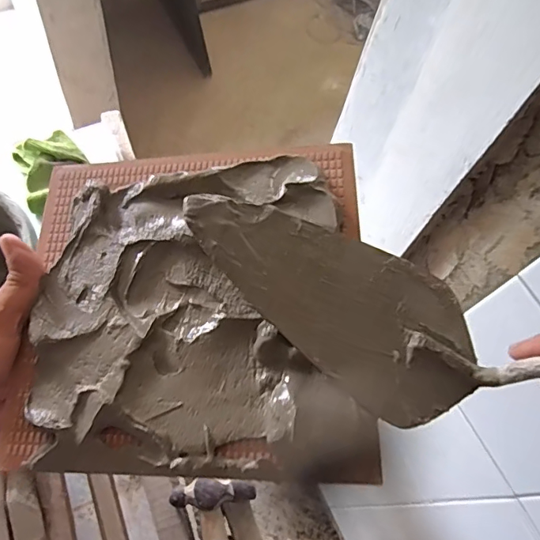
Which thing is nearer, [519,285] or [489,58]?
[489,58]

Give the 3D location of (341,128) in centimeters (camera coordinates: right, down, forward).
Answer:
(8.1, -16.8, 60.9)

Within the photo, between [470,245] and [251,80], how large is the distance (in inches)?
69.55

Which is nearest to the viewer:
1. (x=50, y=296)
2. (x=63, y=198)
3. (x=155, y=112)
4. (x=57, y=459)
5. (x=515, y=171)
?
(x=57, y=459)

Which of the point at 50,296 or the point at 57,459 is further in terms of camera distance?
the point at 50,296

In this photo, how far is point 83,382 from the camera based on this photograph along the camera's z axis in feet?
0.791

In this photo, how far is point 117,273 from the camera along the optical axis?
270 millimetres

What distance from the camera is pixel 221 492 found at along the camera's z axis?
1.892 ft

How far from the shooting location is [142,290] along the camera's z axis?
0.882 feet

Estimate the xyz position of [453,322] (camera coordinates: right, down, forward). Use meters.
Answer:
(0.098, 0.031, 0.275)

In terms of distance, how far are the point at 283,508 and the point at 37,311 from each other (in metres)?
1.306

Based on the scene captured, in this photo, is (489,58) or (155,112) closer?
(489,58)

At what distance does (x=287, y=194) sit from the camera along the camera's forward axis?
0.288m

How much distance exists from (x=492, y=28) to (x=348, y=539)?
4.117 ft

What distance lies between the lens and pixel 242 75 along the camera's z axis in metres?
2.074

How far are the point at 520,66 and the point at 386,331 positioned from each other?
0.250 meters

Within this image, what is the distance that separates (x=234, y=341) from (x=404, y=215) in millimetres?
362

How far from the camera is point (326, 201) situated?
283 mm

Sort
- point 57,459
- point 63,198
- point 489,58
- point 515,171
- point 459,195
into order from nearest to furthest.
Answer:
point 57,459 → point 63,198 → point 489,58 → point 515,171 → point 459,195

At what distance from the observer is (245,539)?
23.04 inches

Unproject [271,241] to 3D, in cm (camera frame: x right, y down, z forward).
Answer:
(-0.1, -1.4, 25.4)

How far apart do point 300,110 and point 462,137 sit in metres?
1.739

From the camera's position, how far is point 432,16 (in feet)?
1.445
